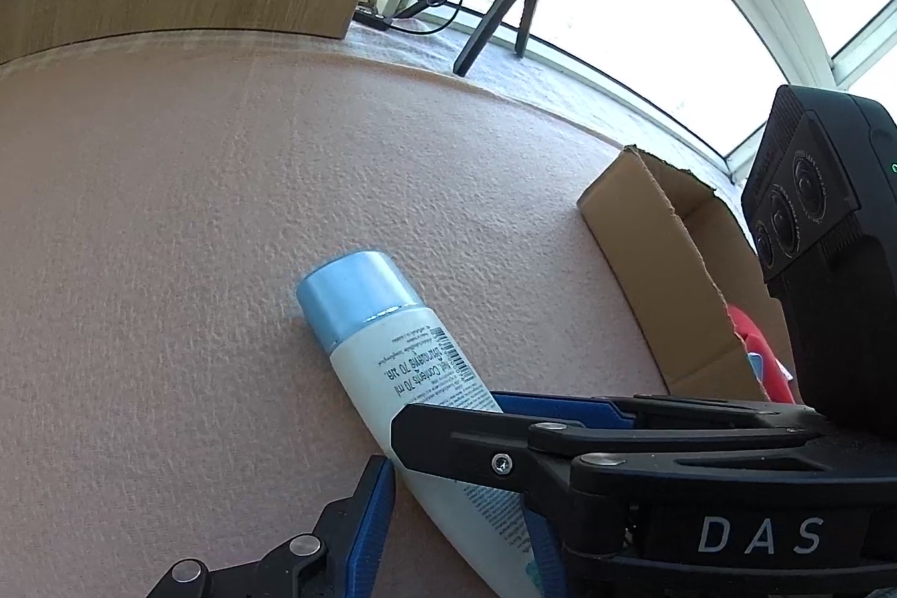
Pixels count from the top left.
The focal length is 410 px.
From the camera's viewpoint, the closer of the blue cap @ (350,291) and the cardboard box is the blue cap.
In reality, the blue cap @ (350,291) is 4 centimetres wide.
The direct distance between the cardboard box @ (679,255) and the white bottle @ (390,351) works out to 19 centimetres.
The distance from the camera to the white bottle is 12 centimetres.
